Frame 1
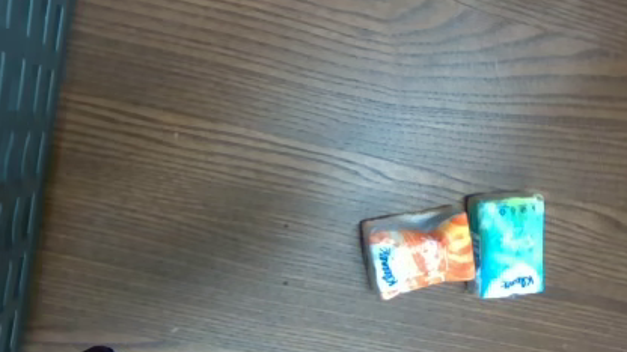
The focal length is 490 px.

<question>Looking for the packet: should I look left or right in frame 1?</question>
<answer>right</answer>
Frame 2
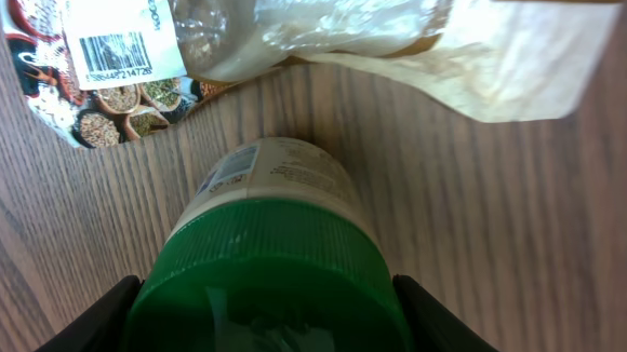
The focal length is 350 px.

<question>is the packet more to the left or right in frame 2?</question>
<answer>right</answer>
